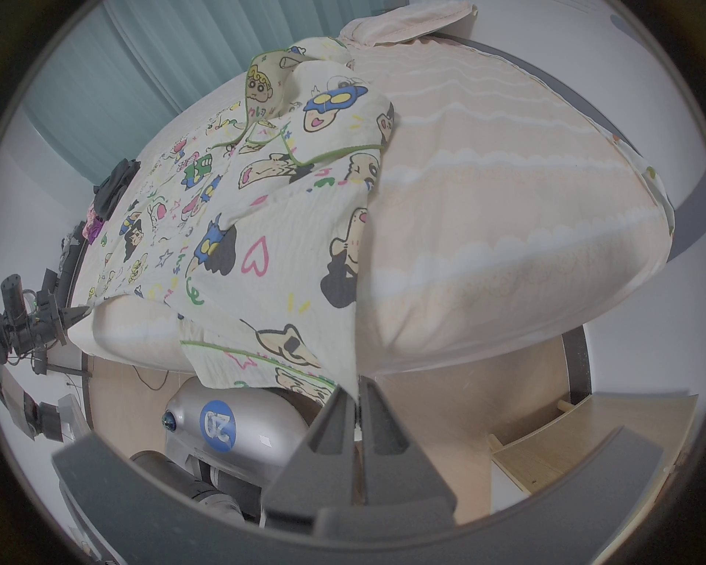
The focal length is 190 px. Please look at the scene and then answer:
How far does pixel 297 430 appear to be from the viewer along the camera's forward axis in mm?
253

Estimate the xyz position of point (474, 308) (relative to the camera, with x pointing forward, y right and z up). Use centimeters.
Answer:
(9.7, 6.9, -1.4)

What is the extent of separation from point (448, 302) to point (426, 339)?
0.079 feet

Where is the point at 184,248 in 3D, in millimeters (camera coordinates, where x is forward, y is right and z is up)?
(132, -148, 31)

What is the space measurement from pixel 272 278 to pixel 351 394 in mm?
68

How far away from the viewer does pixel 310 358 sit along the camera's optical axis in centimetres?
9.1

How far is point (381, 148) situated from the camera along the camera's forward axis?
0.131m

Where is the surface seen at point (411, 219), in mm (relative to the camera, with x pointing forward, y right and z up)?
(109, 36, 39)

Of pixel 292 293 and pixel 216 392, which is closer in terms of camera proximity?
pixel 292 293

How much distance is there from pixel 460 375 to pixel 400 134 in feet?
1.712

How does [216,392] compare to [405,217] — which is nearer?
[405,217]

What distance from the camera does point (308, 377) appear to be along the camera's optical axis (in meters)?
0.097

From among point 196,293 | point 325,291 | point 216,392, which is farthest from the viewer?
point 216,392

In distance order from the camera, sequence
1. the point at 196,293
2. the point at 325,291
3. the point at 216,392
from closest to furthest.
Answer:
the point at 325,291, the point at 196,293, the point at 216,392

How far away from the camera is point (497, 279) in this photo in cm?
9.5

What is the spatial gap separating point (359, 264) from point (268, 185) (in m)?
0.088

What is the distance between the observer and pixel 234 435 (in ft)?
0.776

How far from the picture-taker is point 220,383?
11.4cm

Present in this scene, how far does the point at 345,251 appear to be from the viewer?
0.304 ft

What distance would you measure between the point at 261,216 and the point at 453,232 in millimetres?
117

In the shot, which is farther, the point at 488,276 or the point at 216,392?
the point at 216,392

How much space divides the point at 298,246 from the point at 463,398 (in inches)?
21.22

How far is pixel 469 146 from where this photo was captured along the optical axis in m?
0.120
